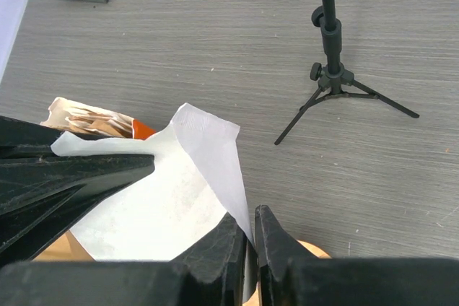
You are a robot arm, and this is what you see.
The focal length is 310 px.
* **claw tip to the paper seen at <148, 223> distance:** 2.1 in
